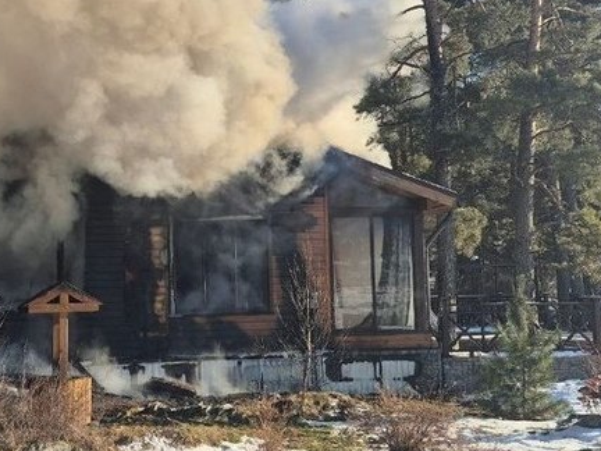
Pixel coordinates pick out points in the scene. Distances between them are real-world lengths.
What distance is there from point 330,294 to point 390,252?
1460 mm

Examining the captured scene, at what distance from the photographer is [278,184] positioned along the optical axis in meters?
14.1

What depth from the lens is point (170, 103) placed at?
1310cm

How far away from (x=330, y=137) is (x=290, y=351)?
5.18 m

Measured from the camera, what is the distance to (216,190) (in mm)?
13936

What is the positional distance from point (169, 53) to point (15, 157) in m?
3.11

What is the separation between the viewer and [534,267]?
25.0 m

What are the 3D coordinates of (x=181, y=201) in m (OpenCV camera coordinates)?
(-2.08, -0.42, 13.96)

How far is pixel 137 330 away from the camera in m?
13.7

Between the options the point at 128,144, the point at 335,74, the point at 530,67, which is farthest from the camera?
the point at 530,67

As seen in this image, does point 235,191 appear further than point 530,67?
No

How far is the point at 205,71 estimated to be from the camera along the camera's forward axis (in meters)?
14.1

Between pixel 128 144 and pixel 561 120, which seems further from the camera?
pixel 561 120

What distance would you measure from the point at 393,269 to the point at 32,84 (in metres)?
7.12

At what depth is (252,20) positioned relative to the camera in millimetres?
14739

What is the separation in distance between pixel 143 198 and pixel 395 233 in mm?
4644

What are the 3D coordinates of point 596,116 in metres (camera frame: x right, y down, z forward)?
(6.79, -2.52, 18.97)

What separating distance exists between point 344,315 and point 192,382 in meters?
2.99

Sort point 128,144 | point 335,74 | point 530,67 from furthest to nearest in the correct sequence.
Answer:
1. point 530,67
2. point 335,74
3. point 128,144

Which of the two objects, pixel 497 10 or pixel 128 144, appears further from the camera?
pixel 497 10

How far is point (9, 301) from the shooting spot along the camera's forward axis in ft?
43.6

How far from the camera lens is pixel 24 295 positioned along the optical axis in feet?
43.9

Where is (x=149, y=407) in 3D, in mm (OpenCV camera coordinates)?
(-2123, 2552, 11228)
